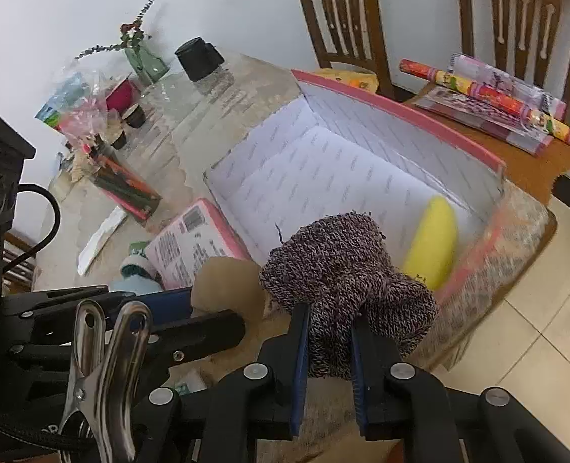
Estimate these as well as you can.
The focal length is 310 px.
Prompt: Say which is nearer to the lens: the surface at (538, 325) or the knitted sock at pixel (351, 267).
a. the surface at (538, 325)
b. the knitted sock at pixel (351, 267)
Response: b.

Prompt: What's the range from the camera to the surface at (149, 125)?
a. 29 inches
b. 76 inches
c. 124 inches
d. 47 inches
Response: a.

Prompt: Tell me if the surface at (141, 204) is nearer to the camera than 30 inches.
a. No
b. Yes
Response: b.

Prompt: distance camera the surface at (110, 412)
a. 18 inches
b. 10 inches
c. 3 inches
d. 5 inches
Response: c.

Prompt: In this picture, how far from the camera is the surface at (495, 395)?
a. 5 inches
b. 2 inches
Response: b.

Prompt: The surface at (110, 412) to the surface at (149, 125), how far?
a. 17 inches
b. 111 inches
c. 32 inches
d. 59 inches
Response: c.

